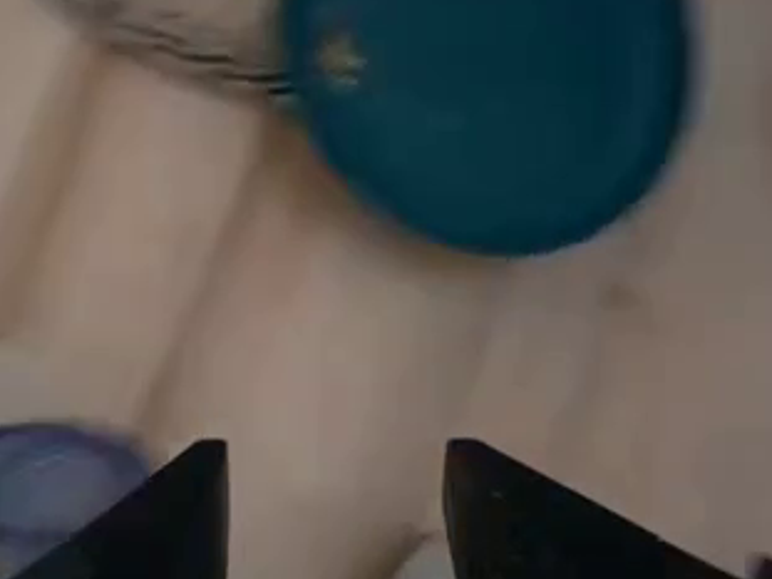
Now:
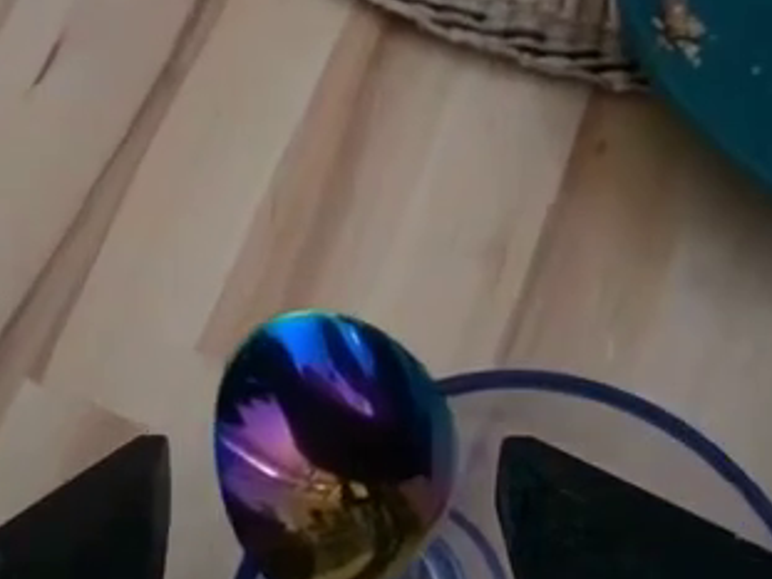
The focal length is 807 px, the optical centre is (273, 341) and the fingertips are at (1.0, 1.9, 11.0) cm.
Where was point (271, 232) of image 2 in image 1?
[6, 222]
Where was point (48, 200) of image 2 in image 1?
out of view
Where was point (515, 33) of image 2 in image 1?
[209, 58]
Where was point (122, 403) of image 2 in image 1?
out of view
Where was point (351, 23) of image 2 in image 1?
[74, 41]
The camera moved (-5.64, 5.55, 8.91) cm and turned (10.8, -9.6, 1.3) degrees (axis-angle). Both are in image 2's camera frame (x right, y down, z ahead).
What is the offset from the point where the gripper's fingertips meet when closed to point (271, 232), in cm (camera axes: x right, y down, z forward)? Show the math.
Match in image 1: (6, 222)
Lens distortion: small
Corrected for the turn = (6, 222) rotated by (-10.8, 9.6, -1.3) degrees = (151, 381)
Shift in y = 381 - 232 = 149 px
Pixels from centre = 381 - 341 = 40 px
Depth = (focal length * move down - pixels from centre * move ahead) / shift = (807 * 5.55 - 40 * 8.91) / 149 = (4478.85 - 356.4) / 149 = 4122.45 / 149 = 27.7 cm
Right of the camera = (x - centre x) * depth / focal length = (271 - 273) * 27.7 / 807 = -0.1 cm
Down from the camera = (y - centre y) * depth / focal length = (232 - 341) * 27.7 / 807 = -3.7 cm
From the fingertips = (right, down, depth) - fingertips = (-0.1, -3.7, 27.7) - (1.0, 1.9, 11.0) = (-1.1, -5.6, 16.7) cm
Would closing now pinch that exact spot? no
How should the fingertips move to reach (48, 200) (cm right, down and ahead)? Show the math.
Match in image 1: out of view, so can't triangulate
Depth: about 27.4 cm
Right of the camera = (x - centre x) * depth / focal length = (48 - 273) * 27.4 / 807 = -7.6 cm
Down from the camera = (y - centre y) * depth / focal length = (200 - 341) * 27.4 / 807 = -4.8 cm
From the fingertips = (right, down, depth) - fingertips = (-7.6, -4.8, 27.4) - (1.0, 1.9, 11.0) = (-8.6, -6.7, 16.4) cm
Would closing now pinch that exact spot? no
